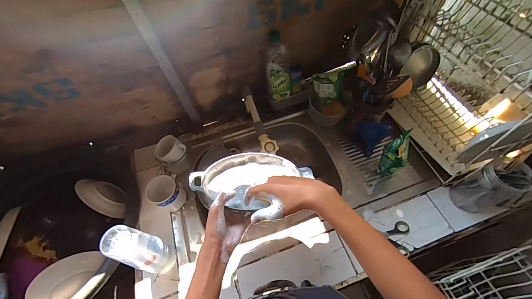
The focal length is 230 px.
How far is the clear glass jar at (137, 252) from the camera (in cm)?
54.8
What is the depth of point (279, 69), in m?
0.707
